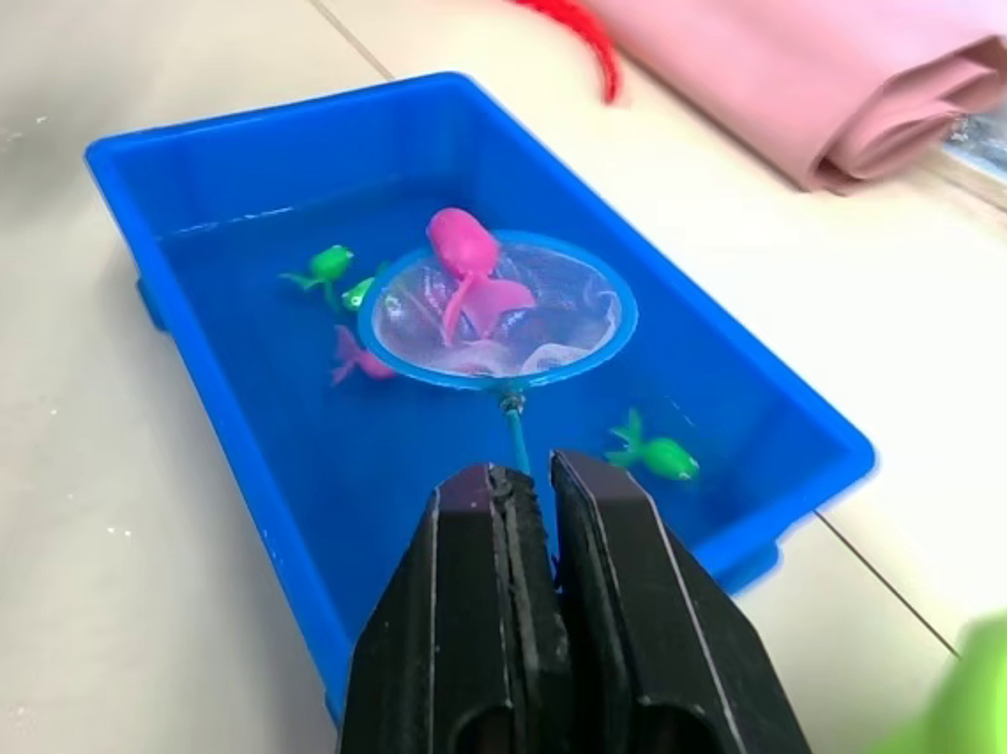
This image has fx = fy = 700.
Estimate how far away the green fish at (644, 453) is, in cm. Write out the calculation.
True size ≈ 3.2 cm
Edges: (615, 429), (676, 479)
Size in pixels = √((676 - 615)² + (479 - 429)²) = 79 px
Depth = focal length · true size / size in pixels = 700 · 3.2 / 79 = 28.4 cm
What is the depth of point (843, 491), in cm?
22.3
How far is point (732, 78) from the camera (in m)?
0.511
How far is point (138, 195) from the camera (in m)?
0.320
